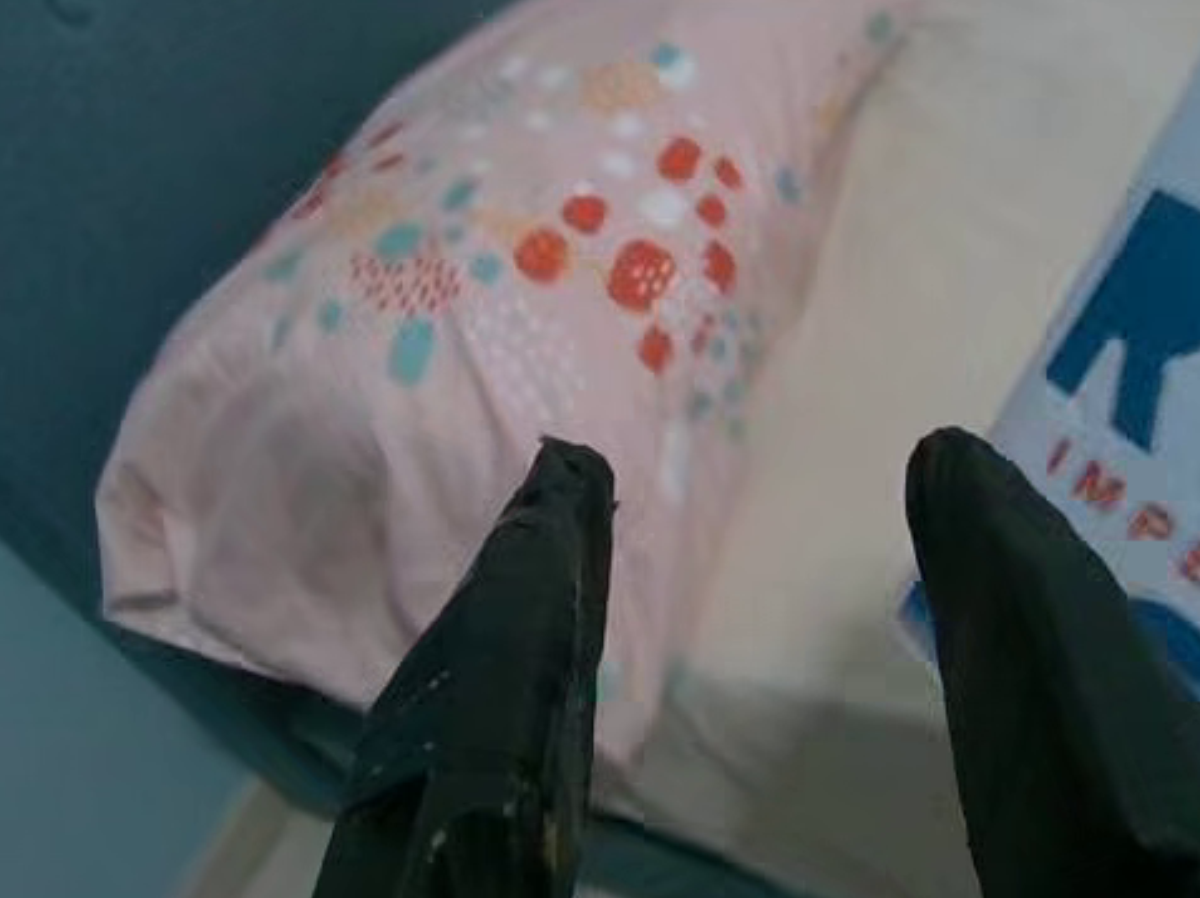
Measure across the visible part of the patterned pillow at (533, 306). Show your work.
Physical span ≈ 29.3 cm
Edge pixels: (285, 217), (749, 384)
Span in pixels = √((749 - 285)² + (384 - 217)²) = 493 px
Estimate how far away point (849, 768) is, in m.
0.48
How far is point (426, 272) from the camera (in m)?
0.53
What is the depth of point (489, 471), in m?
0.49
